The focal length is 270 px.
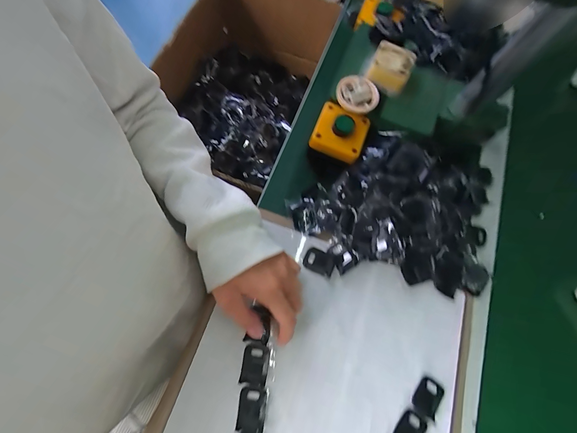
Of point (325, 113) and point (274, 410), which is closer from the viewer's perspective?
point (274, 410)

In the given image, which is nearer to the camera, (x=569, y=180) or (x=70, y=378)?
(x=70, y=378)

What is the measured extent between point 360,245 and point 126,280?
0.262 m

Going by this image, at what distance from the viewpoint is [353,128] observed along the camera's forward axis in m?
0.360

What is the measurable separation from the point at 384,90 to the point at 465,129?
0.432ft

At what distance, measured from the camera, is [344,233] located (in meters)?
0.362

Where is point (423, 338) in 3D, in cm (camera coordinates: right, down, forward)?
(16.5, 14.9, 33.1)

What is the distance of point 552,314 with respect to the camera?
0.413m

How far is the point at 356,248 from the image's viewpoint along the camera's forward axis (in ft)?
1.147

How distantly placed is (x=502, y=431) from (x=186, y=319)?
49.1 centimetres

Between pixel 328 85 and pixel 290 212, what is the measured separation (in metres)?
0.209

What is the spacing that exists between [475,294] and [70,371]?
0.451m

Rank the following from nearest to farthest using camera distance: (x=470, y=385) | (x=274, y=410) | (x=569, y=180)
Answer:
1. (x=274, y=410)
2. (x=470, y=385)
3. (x=569, y=180)

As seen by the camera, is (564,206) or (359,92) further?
(564,206)

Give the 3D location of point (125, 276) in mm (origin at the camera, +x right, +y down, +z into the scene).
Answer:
(-144, 52, 239)

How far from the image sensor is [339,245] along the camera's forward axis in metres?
0.352

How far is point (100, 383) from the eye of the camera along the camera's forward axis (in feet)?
0.841

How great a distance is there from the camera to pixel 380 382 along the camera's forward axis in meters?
0.316

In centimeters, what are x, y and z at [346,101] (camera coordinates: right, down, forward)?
(7.7, -15.4, 36.4)

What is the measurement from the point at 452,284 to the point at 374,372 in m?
0.148

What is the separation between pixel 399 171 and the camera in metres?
0.322

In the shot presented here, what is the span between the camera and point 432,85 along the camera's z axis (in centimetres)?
39.4

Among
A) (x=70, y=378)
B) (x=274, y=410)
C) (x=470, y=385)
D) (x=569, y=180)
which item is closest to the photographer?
(x=70, y=378)
